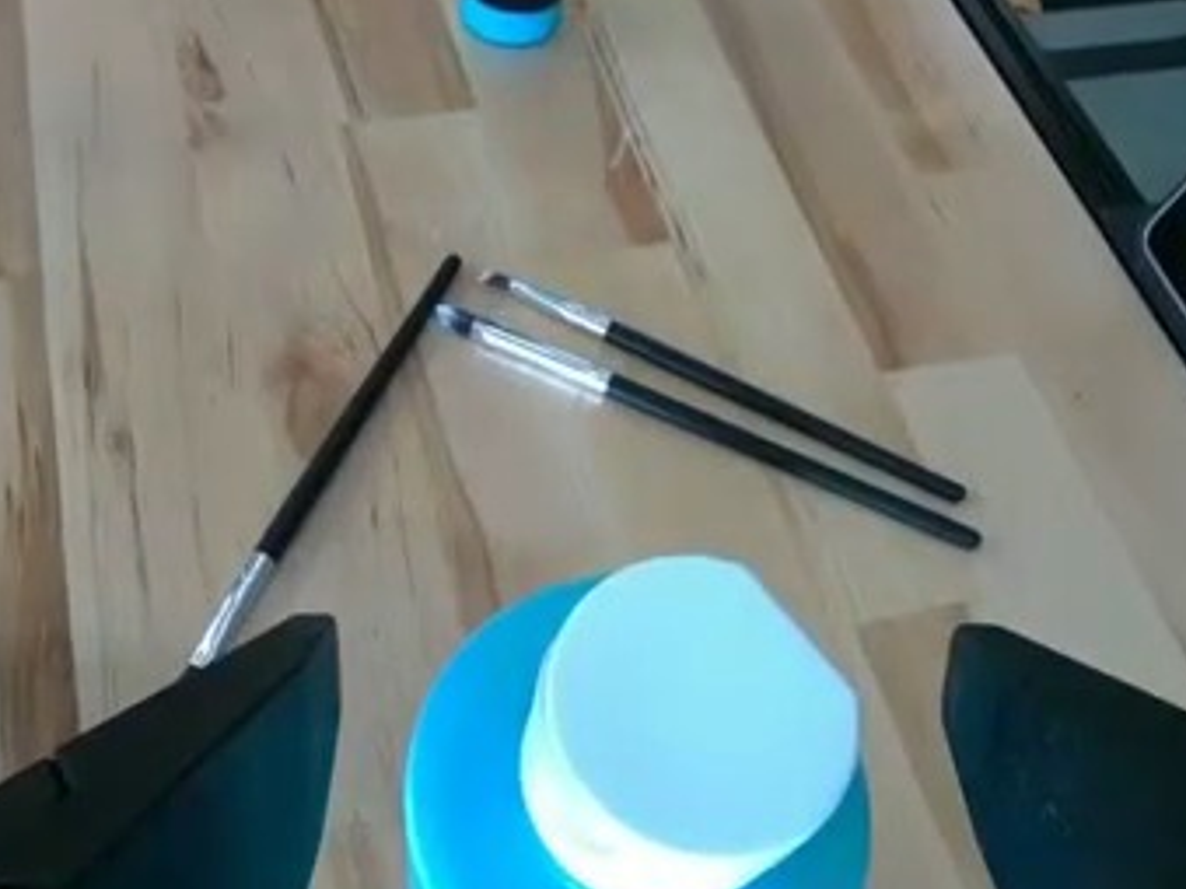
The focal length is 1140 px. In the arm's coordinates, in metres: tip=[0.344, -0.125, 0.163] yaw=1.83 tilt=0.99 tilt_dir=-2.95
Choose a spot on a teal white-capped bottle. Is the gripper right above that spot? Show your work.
Teal white-capped bottle: pixel (641, 799)
Where the gripper would land: (650, 694)
Error right in the picture ≈ -0.003 m
Error up in the picture ≈ -0.016 m
Picture right, in the arm's axes = (cos(yaw), sin(yaw)) = (cos(1.83), sin(1.83)) = (-0.256, 0.967)
Picture up, in the arm's axes = (-sin(yaw), cos(yaw)) = (-0.967, -0.256)
Move = error right × picture right + error up × picture up = -0.003 × (-0.256, 0.967) + (-0.016) × (-0.967, -0.256) = (0.016, 0.001) m
Target = tip + move = (0.344, -0.125) + (0.016, 0.001) = (0.360, -0.124) m
Distance to move = √(0.016² + 0.001²) = 0.016 m
Lined up (within 0.02 m)? 0.016 < 0.02, so yes
